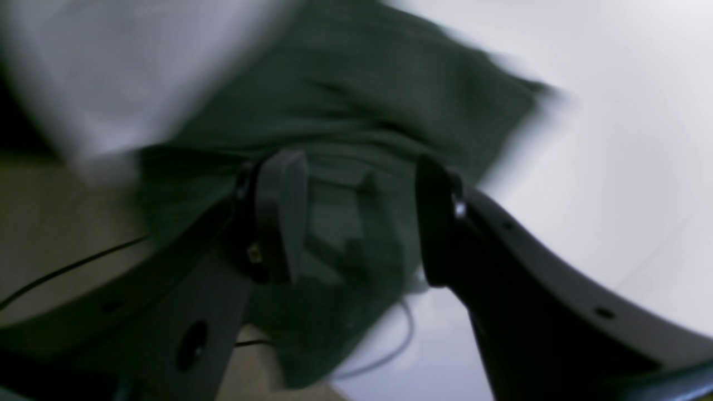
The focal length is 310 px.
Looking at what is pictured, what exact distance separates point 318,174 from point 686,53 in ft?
0.84

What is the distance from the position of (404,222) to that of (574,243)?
0.12 m

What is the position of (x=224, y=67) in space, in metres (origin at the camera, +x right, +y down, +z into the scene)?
(-0.096, -0.097, 0.220)

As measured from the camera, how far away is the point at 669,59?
0.20 metres

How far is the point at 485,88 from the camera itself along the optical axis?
0.685 feet

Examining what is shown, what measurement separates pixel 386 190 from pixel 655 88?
19.2 cm

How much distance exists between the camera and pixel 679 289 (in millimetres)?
212

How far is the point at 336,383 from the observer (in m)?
0.24

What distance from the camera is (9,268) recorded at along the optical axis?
42.51 inches

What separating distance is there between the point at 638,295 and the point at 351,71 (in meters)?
0.26

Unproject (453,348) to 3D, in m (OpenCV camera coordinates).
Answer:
(0.072, 0.111, 0.229)

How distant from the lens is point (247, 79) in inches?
8.60

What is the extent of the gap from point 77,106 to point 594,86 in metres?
0.37

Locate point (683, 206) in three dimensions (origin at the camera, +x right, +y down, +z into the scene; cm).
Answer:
(22.4, 0.4, 20.6)

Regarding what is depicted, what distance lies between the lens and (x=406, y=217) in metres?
0.20

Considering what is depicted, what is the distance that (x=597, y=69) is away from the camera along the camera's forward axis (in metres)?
0.20

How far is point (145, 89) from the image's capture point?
22.6cm

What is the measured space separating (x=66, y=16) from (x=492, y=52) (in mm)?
315
